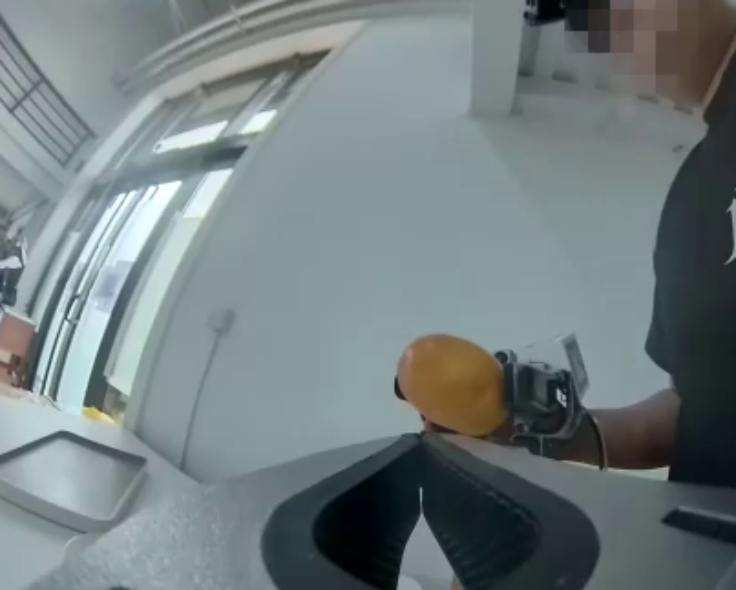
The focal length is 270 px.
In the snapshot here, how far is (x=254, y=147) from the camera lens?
1407 mm

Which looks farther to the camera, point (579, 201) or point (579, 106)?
point (579, 106)

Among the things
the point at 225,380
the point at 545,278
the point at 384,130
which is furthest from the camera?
the point at 384,130

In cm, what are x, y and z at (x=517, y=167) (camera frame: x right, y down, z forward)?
(61.0, -54.0, 98.0)

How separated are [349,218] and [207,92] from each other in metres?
4.081

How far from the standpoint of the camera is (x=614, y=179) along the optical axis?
0.852 meters

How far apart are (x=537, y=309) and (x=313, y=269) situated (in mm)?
766

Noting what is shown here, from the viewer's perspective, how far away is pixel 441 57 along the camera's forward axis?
152.5 cm

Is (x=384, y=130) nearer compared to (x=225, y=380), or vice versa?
(x=225, y=380)

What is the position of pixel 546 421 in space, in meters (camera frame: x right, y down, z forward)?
(0.153, 0.112, 0.196)

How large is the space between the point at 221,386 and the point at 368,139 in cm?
122.5

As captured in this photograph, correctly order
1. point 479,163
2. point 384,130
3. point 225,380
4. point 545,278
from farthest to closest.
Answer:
point 384,130, point 479,163, point 225,380, point 545,278

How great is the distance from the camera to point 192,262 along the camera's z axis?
1.156 m

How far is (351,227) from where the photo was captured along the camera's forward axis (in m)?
1.028

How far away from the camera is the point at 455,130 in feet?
3.757

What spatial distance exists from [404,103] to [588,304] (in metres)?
1.350

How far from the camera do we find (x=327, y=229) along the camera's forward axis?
1.051 metres

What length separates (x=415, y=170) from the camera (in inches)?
42.60

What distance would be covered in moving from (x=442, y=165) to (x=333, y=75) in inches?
51.35

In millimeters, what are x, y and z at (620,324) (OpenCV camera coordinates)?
(780, 92, 648)

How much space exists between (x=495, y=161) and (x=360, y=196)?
1.935 ft

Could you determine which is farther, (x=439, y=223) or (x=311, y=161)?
(x=311, y=161)

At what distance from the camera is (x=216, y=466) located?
0.777 meters
